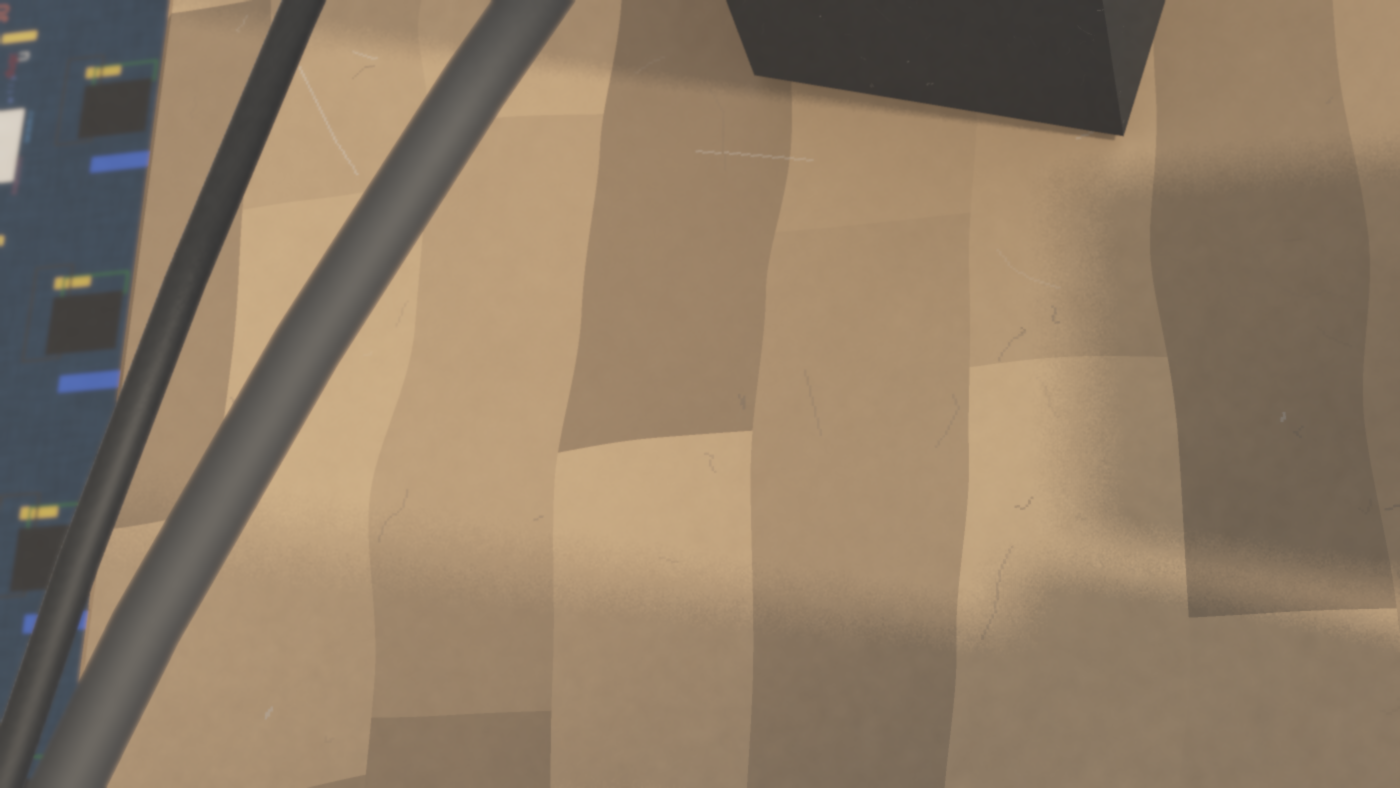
the spot at (369,226) depth (m)	0.186
camera depth of the spot at (1311,151) (m)	0.498
range the spot at (550,170) to the spot at (369,226) (m)	0.353
camera depth of the spot at (787,512) (m)	0.489
